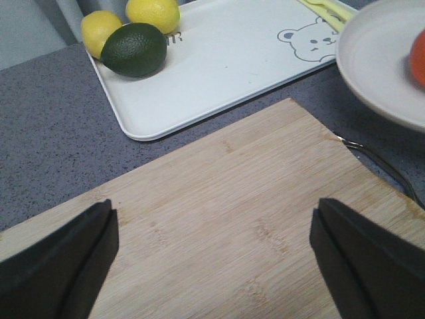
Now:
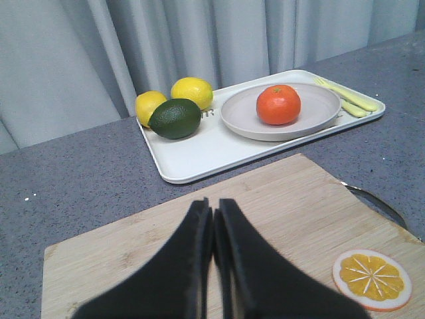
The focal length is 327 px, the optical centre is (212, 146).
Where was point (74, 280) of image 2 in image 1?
hidden
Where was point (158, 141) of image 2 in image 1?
[115, 81]
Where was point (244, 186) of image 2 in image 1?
[226, 146]
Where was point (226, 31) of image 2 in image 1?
out of view
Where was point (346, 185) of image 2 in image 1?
[344, 141]
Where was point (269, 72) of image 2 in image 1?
out of view
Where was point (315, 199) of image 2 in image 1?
[309, 161]
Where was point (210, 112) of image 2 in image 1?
[177, 36]
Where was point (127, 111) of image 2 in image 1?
[73, 35]
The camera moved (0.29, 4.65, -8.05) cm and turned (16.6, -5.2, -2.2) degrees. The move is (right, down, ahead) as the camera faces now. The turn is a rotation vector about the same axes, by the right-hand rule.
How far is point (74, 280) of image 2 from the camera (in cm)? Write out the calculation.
Match in image 1: hidden, so can't triangulate
Estimated depth ≈ 30.8 cm
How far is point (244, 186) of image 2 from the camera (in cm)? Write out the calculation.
Match in image 1: (226, 146)
Lens distortion: small
With the camera's turn undone = (226, 146) rotated by (-16.6, 5.2, 2.2) degrees = (256, 245)
Parallax in y = 245 - 186 = 59 px
Pixels from centre = 245 - 146 = 99 px
Depth = (focal length * move down - pixels from centre * move ahead) / parallax = (327 * 4.65 - 99 * (-8.05)) / 59 = (1520.55 - (-796.95)) / 59 = 2317.5 / 59 = 39.3 cm
